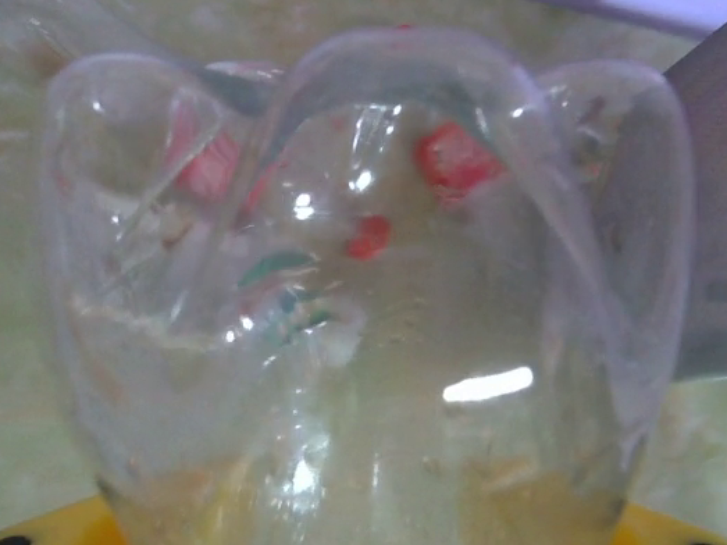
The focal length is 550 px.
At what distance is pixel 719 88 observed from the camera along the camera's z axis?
0.971 ft

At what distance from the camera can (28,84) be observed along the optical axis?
0.306 meters

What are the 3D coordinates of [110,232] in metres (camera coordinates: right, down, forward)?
(-0.139, -0.022, 0.295)

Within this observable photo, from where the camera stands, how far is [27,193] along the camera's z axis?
0.943ft

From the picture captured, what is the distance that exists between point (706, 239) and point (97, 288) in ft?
1.108

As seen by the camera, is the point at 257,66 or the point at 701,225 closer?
the point at 701,225

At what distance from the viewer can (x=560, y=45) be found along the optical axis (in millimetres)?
524

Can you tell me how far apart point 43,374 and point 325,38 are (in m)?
0.296

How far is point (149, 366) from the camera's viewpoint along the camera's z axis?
28.3 centimetres

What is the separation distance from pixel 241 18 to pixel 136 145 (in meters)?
0.131

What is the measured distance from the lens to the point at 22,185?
28.8cm

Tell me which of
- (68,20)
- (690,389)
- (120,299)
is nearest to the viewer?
(120,299)

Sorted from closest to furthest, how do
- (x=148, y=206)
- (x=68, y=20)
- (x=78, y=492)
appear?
(x=78, y=492)
(x=148, y=206)
(x=68, y=20)

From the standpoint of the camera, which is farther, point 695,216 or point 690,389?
point 690,389

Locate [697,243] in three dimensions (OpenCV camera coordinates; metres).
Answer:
(0.193, -0.016, 0.320)

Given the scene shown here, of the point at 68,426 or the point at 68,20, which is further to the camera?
the point at 68,20

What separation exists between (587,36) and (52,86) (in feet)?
1.583

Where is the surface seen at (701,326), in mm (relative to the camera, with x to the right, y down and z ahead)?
(208, 33, 340)

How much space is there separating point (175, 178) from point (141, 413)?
132mm

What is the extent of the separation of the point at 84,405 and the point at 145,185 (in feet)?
0.409

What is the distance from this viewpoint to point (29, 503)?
246mm

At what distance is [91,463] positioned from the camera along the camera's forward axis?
0.261 meters

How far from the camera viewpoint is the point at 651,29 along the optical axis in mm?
600
